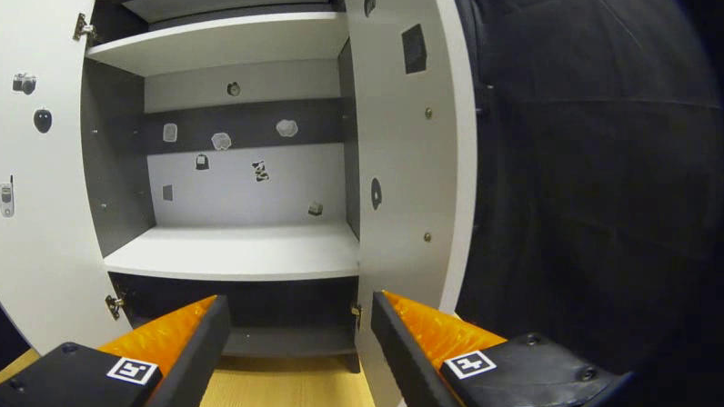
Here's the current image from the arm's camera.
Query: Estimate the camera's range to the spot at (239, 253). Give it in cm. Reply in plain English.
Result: In camera coordinates, the spot at (239, 253) has a depth of 49.6 cm.
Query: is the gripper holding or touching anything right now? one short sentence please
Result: no, the gripper is open and isn't holding anything.
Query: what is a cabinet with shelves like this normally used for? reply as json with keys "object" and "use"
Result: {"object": "cabinet", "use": "storing things on shelves behind doors"}
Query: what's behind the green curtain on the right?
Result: the dark cloth on the right is black, not green, and you can't see behind it.
